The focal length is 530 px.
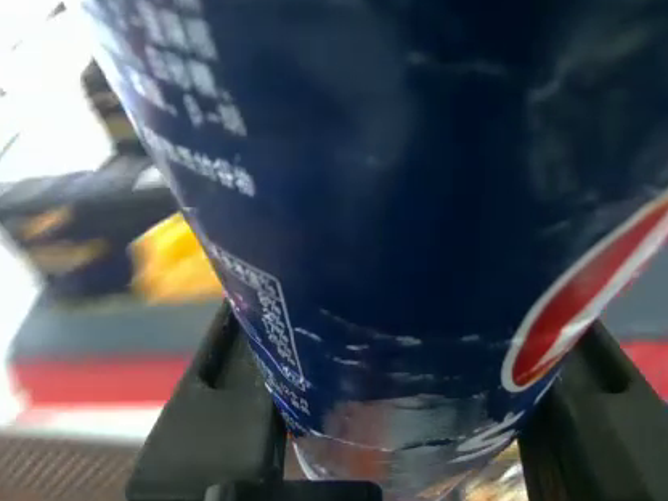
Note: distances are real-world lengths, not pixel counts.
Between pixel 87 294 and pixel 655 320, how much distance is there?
0.393m

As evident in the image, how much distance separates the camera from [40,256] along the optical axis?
37.0cm

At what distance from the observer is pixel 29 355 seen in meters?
0.380

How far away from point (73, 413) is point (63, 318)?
0.069 meters

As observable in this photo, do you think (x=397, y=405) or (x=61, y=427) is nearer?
(x=397, y=405)

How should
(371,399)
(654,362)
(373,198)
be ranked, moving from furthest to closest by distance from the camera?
(654,362)
(371,399)
(373,198)

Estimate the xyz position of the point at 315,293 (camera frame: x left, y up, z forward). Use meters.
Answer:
(0.002, -0.004, 0.050)

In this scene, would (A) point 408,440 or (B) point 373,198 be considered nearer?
(B) point 373,198

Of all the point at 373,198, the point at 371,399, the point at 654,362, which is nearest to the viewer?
the point at 373,198

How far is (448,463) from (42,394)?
0.384 m

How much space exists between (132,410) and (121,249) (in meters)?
0.116

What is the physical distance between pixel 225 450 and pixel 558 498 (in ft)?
0.162

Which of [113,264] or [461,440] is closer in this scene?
[461,440]

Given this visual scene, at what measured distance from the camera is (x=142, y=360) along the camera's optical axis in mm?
364

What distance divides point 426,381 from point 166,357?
13.07 inches

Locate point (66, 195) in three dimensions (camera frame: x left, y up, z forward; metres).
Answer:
(0.166, 0.034, 0.337)

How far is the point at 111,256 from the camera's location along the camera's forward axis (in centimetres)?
37.1

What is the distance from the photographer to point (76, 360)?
371 mm

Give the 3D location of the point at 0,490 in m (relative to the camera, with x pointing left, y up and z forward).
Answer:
(0.264, -0.191, 0.425)

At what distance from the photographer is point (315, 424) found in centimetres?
7.7

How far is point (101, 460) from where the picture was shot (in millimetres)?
375

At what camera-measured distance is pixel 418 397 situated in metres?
0.063

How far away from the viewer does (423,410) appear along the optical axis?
0.216ft
